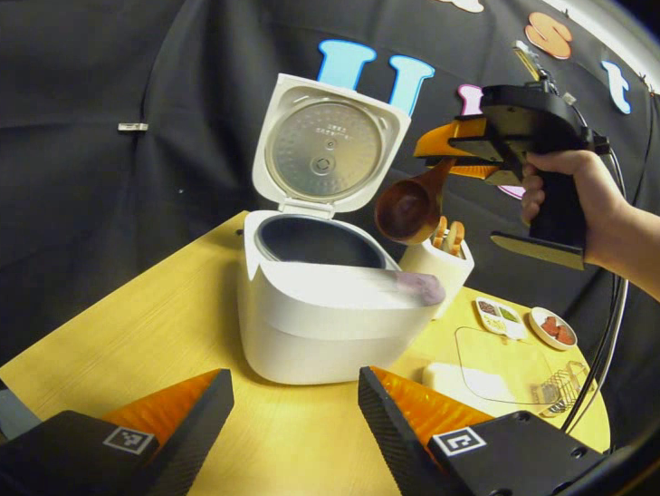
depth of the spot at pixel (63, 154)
45.2 centimetres
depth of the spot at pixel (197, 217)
85.0 centimetres
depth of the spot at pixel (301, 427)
28.9 centimetres
